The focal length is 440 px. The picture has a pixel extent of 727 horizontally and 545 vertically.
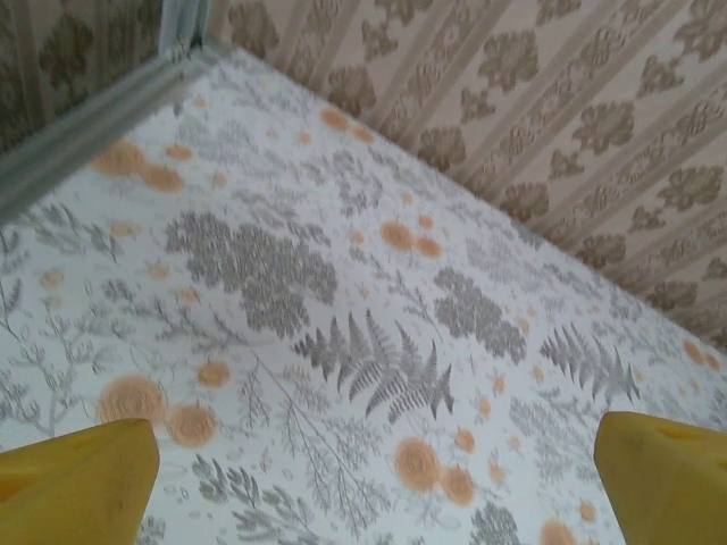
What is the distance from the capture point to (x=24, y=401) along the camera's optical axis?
0.263 meters

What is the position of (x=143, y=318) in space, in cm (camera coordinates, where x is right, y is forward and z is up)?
(-16.3, 32.0, -3.3)

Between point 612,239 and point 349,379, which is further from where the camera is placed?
point 612,239

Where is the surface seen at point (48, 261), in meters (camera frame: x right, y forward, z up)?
(-0.227, 0.311, 0.008)

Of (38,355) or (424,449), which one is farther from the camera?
(424,449)

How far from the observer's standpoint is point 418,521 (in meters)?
0.329

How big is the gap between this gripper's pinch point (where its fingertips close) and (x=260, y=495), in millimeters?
240

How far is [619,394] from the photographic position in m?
0.518

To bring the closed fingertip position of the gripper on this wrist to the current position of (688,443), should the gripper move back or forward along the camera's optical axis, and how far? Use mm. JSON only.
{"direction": "back", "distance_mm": 20}

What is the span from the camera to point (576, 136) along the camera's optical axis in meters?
0.539

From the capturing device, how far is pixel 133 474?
0.086m

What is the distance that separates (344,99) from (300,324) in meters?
0.342

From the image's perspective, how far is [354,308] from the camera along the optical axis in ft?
1.350

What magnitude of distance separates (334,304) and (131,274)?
0.549 feet

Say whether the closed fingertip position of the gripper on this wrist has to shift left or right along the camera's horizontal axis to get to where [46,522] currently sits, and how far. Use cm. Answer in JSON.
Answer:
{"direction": "left", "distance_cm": 4.9}

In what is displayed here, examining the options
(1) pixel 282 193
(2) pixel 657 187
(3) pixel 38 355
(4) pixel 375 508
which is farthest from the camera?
(2) pixel 657 187

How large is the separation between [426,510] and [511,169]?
435 millimetres

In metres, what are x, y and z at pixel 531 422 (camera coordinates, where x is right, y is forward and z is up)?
(0.161, 0.433, -0.147)

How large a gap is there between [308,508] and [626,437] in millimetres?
269

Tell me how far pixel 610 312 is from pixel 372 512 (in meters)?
0.451

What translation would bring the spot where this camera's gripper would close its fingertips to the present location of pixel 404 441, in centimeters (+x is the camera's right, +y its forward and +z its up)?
(2.9, 26.7, -10.3)

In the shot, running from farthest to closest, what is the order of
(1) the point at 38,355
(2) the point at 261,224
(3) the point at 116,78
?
(3) the point at 116,78
(2) the point at 261,224
(1) the point at 38,355

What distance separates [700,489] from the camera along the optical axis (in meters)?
0.066

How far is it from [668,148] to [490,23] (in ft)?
0.852

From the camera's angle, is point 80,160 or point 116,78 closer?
point 80,160

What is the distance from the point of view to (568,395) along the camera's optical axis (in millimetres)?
476

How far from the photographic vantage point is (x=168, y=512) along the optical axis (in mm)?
265
